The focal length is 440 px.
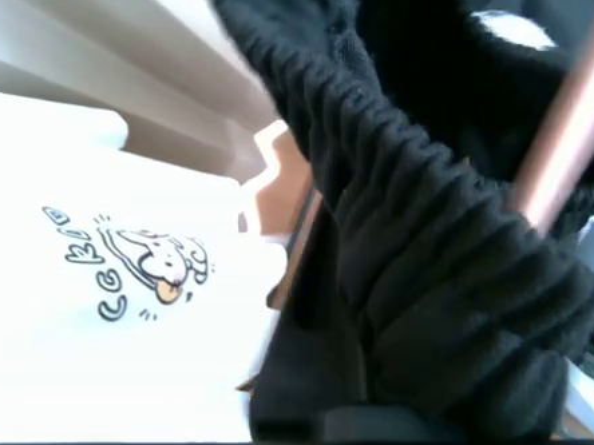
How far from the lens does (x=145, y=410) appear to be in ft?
1.44

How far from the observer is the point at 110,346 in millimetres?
496

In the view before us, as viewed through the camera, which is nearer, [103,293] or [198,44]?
[103,293]

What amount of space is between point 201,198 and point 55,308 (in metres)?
0.47

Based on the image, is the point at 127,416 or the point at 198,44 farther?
the point at 198,44

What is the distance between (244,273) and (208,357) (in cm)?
27.8

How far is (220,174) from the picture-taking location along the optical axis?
3.636 ft

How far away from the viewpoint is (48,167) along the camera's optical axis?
574 millimetres

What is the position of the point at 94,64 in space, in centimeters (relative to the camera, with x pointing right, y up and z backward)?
(-33.0, 26.1, -74.8)

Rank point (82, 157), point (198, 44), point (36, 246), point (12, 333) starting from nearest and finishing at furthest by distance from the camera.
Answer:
1. point (12, 333)
2. point (36, 246)
3. point (82, 157)
4. point (198, 44)

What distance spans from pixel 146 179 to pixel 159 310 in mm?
251

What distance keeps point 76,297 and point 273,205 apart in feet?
3.12

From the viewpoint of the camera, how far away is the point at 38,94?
2.033 ft

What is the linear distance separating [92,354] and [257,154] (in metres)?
0.94

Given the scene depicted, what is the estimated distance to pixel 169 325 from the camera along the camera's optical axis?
0.62 m

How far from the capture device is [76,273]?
0.49m

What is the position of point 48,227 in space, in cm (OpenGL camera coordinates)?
(-27.2, -0.5, -51.1)

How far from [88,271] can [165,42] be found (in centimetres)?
54.0

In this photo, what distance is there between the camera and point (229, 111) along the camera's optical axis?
46.95 inches

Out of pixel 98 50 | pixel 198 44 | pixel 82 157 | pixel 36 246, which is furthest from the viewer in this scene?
pixel 198 44

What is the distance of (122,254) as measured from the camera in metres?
0.56

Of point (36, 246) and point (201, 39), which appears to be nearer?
point (36, 246)

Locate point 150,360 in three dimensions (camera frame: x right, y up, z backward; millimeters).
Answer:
(-161, -153, -506)
